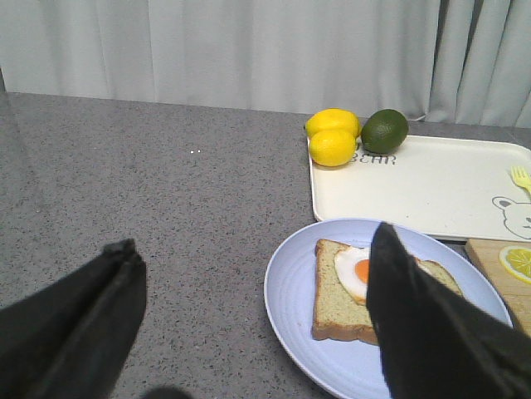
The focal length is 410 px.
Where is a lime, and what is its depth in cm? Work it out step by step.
Pixel: (384, 132)
Endpoints: (366, 149), (401, 114)
Span in the image = √((401 − 366)² + (149 − 114)²) = 49 px
Physical span ≈ 7.7 cm
Depth = focal length × physical span ÷ span in the image = 410 × 7.7 ÷ 49 = 64.4 cm
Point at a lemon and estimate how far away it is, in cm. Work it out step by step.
Pixel: (333, 147)
Endpoints: (309, 147), (355, 147)
Span in the image = 355 − 309 = 46 px
Physical span ≈ 6.9 cm
Depth = focal length × physical span ÷ span in the image = 410 × 6.9 ÷ 46 = 61.5 cm
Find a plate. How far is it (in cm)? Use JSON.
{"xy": [345, 367], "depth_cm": 35.0}
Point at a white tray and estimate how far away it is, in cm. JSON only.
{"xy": [449, 189], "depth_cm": 59.2}
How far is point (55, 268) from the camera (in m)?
0.426
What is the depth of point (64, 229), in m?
0.479
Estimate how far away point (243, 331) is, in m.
0.376
